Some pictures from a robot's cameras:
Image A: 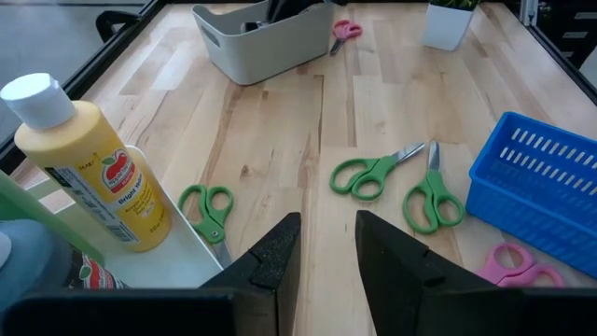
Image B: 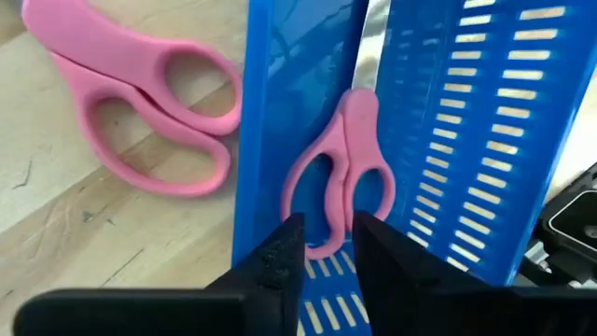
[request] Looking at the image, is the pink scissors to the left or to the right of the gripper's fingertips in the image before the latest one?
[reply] right
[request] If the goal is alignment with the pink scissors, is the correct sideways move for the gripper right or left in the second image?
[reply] left
